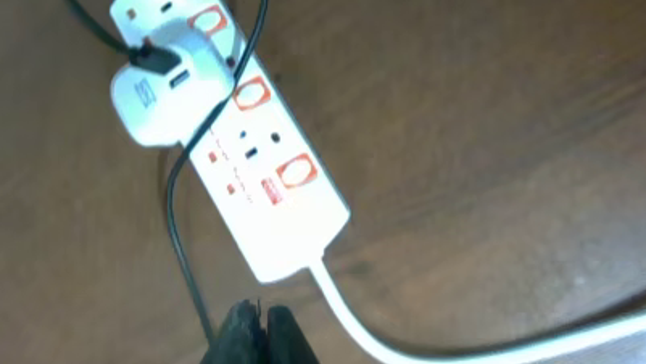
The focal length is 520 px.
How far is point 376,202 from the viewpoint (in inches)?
12.83

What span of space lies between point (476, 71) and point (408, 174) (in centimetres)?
7.3

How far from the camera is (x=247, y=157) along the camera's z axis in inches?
12.21

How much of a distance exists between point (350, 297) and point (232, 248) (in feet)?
0.263

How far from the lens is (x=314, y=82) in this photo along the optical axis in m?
0.330

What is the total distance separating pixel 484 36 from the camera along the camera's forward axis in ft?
1.031

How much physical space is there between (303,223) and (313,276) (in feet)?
0.143

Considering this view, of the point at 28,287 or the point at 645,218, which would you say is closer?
the point at 645,218

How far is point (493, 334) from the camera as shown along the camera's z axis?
0.318 meters

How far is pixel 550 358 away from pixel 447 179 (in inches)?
4.43

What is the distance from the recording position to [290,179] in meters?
0.307

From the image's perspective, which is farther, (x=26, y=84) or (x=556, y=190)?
(x=26, y=84)

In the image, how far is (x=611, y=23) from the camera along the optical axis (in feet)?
0.996

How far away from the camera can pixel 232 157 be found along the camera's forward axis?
0.312 meters

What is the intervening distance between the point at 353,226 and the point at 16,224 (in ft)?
0.808

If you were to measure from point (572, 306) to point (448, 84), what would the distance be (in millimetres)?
141

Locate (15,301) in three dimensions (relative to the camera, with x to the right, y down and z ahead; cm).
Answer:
(-22.5, 8.8, 36.7)

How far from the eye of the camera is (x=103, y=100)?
1.161ft

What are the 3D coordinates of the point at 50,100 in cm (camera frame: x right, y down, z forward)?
(-20.0, -5.9, 36.1)

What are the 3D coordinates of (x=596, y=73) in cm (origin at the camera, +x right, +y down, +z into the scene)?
(15.2, -6.2, 30.6)
